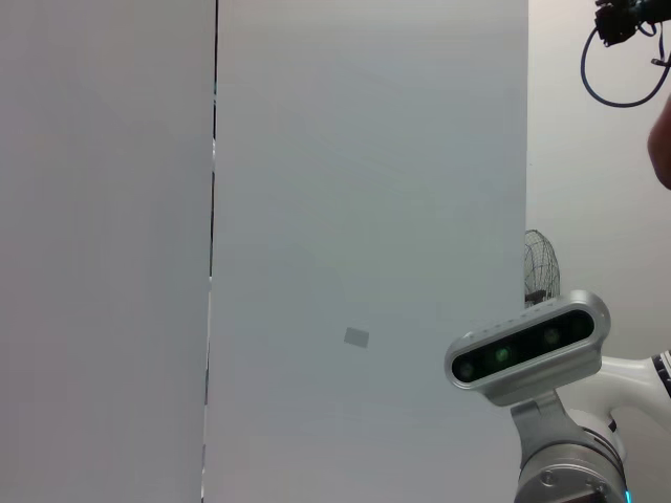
From the viewpoint of this shot, is the surface at column 235, row 355 under 30 centimetres away? Reply YES or NO. NO
Range to the surface at column 481, row 86, in cm? Say it as you would aloud. eighty centimetres
How much distance separates the camera from the surface at column 474, row 312, in cm? Say it as you would aloud. seventy-eight centimetres
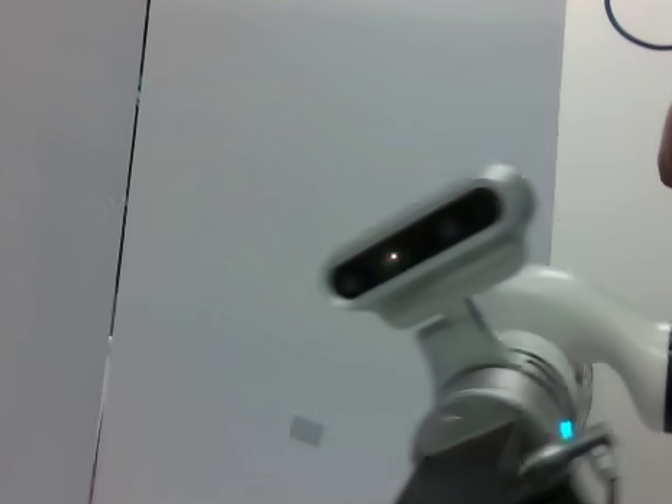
From the viewpoint of this shot, is the surface at column 361, row 126 under 100 centimetres away? Reply YES or NO. YES
Range to the surface at column 222, row 267, in cm? Say it as you would aloud. eighty-four centimetres
How much distance separates the camera from the surface at column 186, row 436, in cm? Say it as you would aloud. eighty-two centimetres
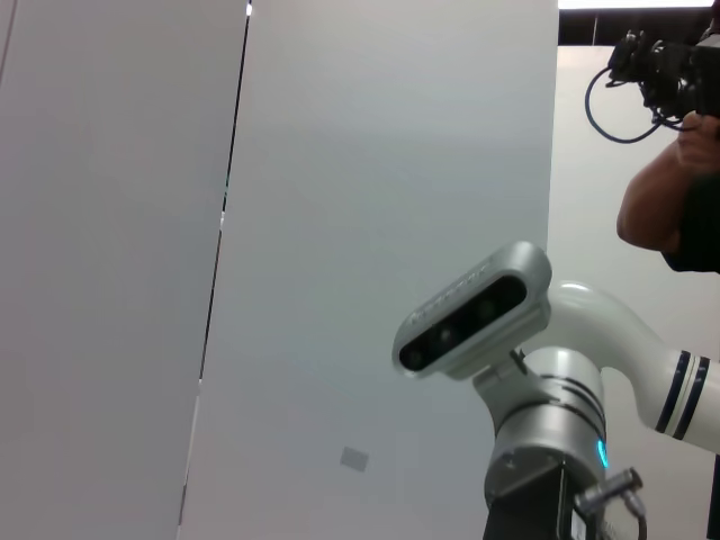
From the viewpoint of this shot, is the surface at column 326, row 163 under 50 centimetres away? Reply YES or NO. NO
Range to the surface at column 86, row 71, in cm? Say it as you would aloud. fifty-nine centimetres
How much distance separates the camera from the surface at column 433, row 260, in cm? Say it as you would aloud. eighty-two centimetres
